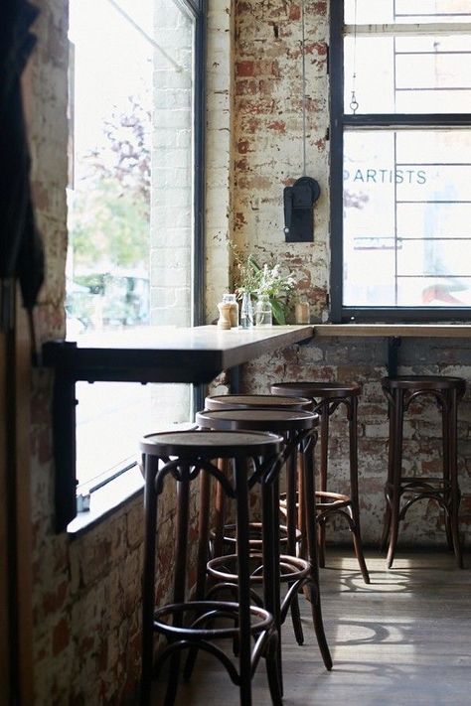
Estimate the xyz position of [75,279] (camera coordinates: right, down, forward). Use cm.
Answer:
(-51, -23, 307)

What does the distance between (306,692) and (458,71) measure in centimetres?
374

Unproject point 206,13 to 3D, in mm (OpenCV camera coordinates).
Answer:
(-162, -1883, 5402)

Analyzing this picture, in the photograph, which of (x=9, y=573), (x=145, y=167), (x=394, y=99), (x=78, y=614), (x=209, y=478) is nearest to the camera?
(x=9, y=573)

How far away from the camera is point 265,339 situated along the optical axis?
128 inches

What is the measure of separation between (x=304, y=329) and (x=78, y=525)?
226 centimetres

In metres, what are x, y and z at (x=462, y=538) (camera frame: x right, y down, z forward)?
(1.29, 1.05, 5.52)

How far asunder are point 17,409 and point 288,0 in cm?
417

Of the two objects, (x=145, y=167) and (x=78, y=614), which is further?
(x=145, y=167)

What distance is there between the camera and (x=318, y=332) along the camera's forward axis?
5133 mm

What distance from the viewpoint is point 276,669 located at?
3123mm

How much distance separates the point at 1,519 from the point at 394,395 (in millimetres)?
3287

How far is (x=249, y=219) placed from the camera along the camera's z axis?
569cm

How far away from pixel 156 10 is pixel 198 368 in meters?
2.76

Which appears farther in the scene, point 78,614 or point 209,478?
point 209,478

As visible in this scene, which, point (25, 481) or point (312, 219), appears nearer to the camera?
point (25, 481)

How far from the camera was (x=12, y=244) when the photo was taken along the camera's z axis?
2.12 m

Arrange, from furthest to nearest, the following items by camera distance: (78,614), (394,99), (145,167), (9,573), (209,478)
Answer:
(394,99), (145,167), (209,478), (78,614), (9,573)

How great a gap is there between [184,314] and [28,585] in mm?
2920

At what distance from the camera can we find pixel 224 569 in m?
3.72

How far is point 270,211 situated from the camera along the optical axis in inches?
224

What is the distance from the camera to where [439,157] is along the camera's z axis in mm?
5609

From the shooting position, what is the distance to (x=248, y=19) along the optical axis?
5.68 m
